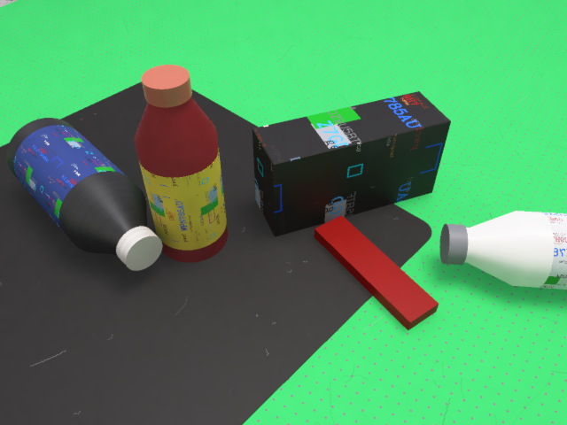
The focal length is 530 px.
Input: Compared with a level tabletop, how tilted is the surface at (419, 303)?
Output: 0°
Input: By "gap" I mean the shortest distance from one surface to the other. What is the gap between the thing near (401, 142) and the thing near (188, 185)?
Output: 34 mm
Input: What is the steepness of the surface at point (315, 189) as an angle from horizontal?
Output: 90°
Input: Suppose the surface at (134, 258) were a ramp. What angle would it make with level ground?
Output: 90°
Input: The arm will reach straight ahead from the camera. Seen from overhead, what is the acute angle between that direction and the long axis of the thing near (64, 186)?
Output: 43°
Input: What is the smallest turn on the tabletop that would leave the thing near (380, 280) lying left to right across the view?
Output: 55°
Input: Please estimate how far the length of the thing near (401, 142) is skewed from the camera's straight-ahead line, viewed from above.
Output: 69°
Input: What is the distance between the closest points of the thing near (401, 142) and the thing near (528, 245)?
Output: 61 mm
